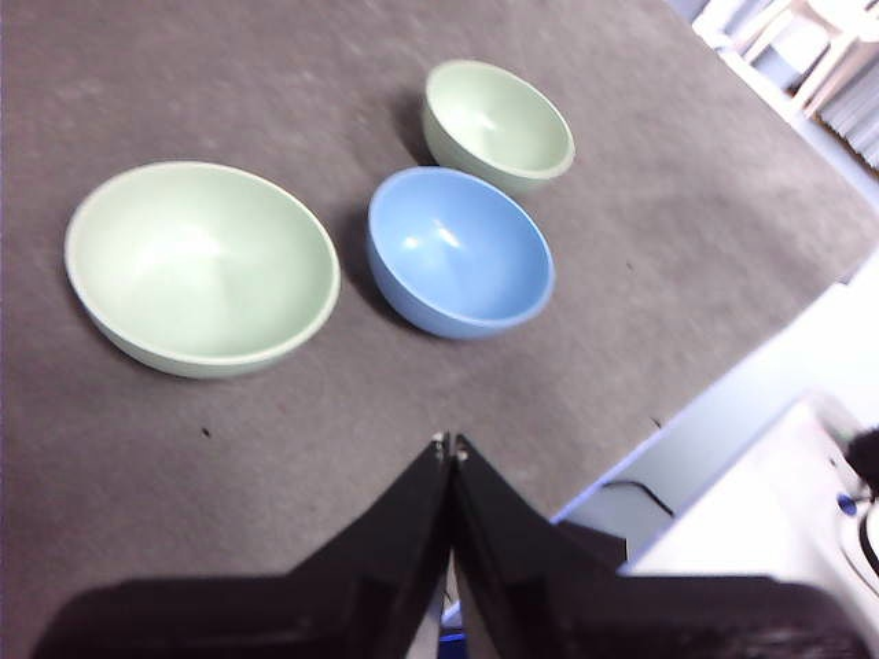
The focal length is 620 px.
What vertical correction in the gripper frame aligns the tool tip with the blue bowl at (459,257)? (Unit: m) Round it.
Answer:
0.05 m down.
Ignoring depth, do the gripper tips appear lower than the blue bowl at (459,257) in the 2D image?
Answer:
Yes.
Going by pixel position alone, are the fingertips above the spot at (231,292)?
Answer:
No.
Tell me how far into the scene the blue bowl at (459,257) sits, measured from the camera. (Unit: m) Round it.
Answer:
Approximately 0.49 m.
